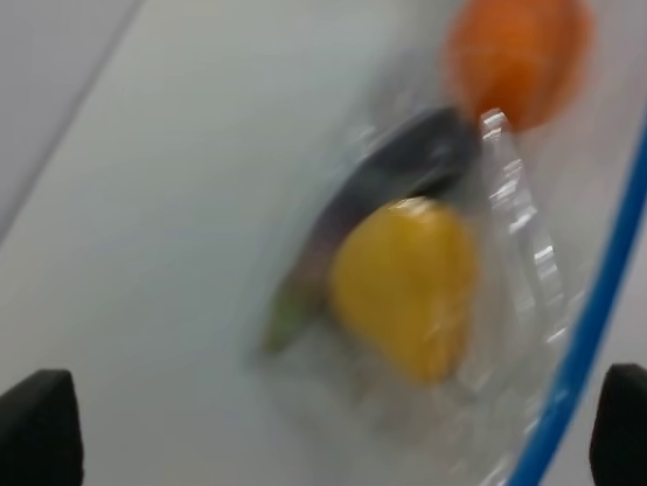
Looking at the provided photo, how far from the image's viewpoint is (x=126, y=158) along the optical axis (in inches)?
19.06

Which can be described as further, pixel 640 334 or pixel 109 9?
pixel 109 9

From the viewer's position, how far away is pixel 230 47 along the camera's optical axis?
0.495 metres

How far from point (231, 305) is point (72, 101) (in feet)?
0.753

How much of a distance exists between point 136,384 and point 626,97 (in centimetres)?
31.4

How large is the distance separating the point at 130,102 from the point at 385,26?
189 millimetres

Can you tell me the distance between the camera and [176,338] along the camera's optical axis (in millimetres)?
414

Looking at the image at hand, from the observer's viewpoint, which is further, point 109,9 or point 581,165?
point 109,9

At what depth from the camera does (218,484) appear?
1.195 feet

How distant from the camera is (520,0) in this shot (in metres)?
0.375

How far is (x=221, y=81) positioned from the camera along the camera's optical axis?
0.486m

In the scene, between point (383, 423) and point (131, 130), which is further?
point (131, 130)

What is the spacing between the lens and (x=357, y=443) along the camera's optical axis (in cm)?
34.5

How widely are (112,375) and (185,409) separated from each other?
0.059 meters

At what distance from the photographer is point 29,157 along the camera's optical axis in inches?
20.51

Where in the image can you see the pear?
(407, 283)

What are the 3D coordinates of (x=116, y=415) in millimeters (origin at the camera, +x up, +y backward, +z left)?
(-99, -409, 119)

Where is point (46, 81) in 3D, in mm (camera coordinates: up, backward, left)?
(117, -513, 200)
